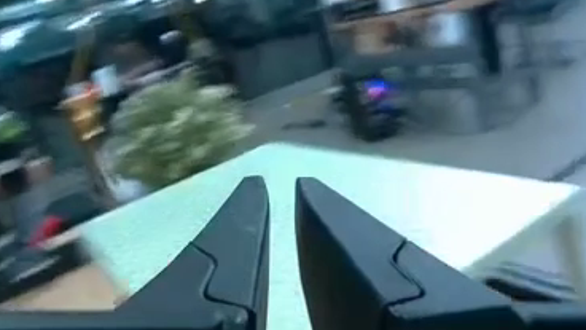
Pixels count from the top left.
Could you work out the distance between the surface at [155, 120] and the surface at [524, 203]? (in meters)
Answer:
~0.478 meters
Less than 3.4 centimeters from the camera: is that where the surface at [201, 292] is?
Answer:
no
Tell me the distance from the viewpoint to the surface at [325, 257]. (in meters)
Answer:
It's about 0.086 meters away.
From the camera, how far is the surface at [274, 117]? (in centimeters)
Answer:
Close to 511.1 centimeters.
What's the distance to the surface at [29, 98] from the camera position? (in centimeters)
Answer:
About 397.8 centimeters.
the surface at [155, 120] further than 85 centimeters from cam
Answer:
no
